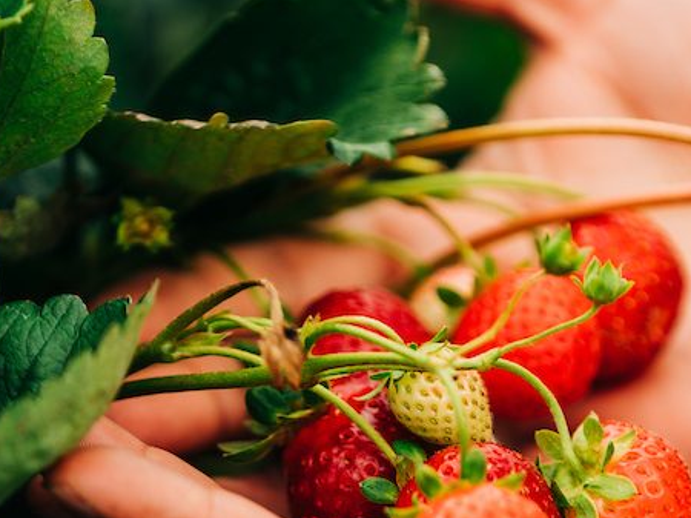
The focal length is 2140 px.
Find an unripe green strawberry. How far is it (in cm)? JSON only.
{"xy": [436, 403], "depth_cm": 37.5}
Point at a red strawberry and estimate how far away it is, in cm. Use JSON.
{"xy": [341, 471], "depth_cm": 38.3}
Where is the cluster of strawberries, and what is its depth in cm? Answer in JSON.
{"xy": [453, 400], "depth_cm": 35.9}
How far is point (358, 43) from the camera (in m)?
0.419
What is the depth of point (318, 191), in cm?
43.7
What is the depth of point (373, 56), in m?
0.418
